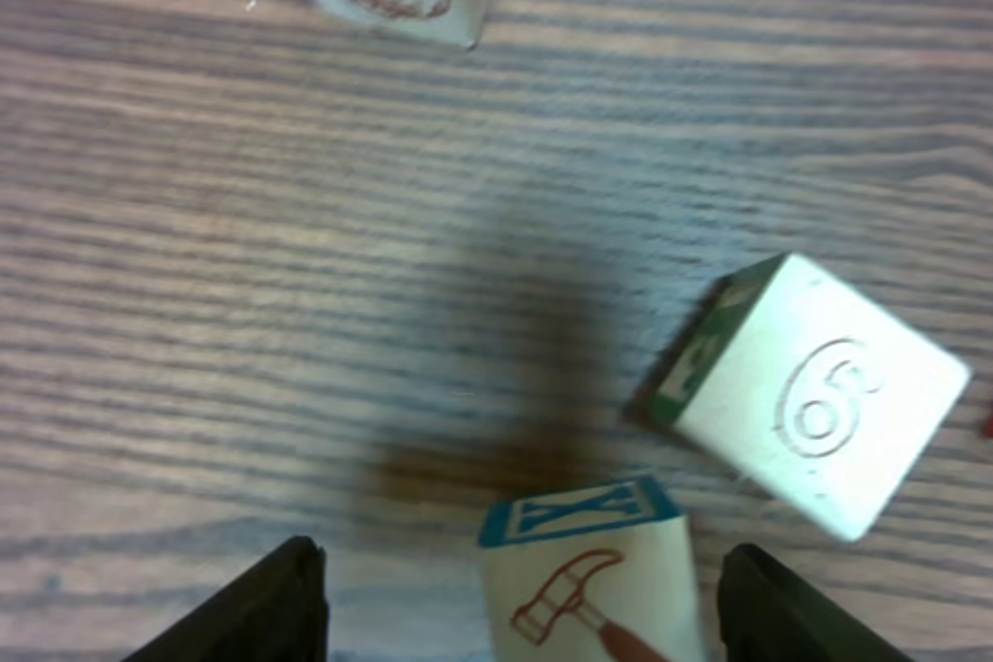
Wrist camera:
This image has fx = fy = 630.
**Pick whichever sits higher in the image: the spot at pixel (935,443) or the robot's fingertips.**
the spot at pixel (935,443)

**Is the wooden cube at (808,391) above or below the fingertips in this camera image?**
above

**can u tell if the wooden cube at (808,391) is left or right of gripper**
right

